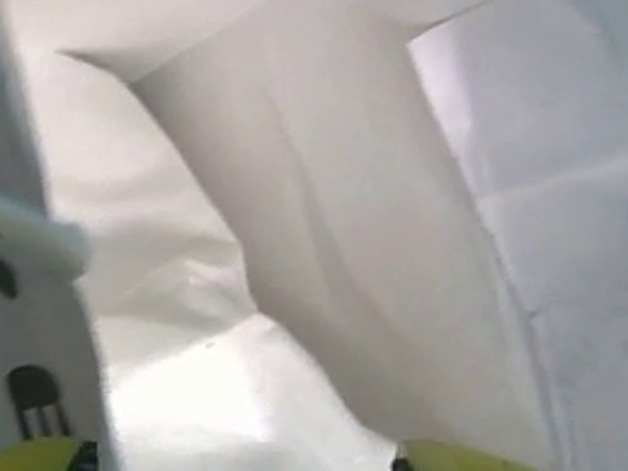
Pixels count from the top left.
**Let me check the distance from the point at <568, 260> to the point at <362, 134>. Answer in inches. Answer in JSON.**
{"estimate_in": 2}

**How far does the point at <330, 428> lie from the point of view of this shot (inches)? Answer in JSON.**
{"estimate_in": 9}

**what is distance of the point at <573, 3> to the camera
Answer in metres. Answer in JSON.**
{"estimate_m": 0.19}

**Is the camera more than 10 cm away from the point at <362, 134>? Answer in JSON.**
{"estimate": true}

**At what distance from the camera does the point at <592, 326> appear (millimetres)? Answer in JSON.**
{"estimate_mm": 207}

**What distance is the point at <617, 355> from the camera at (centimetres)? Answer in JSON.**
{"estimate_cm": 20}

